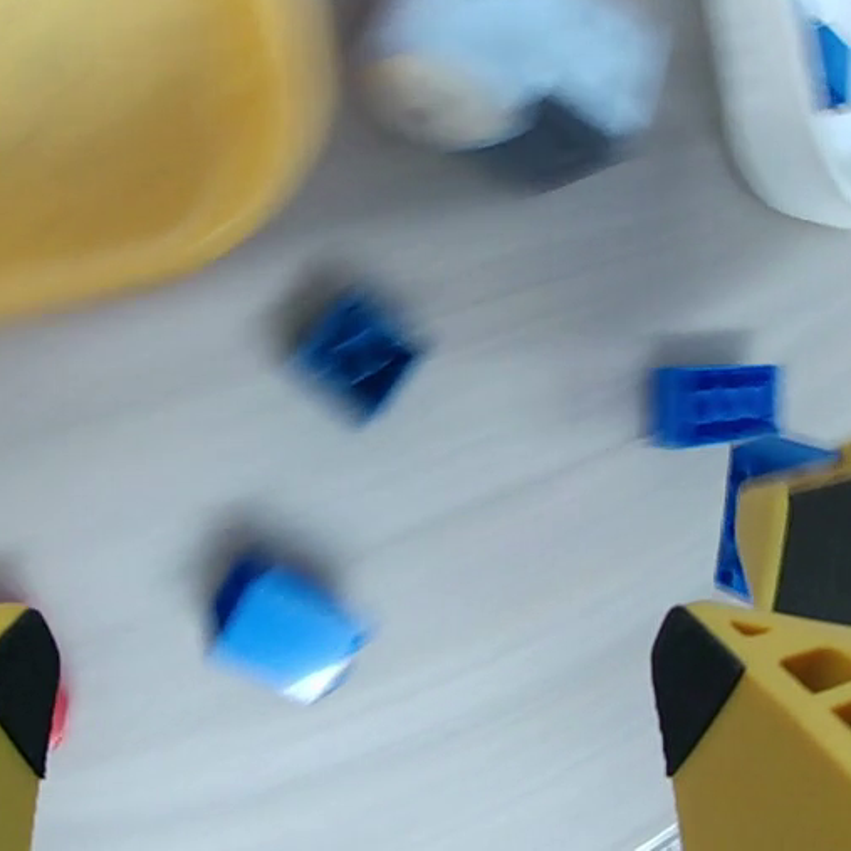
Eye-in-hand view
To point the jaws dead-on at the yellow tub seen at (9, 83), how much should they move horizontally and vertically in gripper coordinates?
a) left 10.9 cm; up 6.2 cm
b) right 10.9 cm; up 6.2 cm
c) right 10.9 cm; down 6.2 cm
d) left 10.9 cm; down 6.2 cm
a
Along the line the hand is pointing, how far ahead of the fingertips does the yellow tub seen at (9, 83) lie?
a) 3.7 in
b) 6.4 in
b
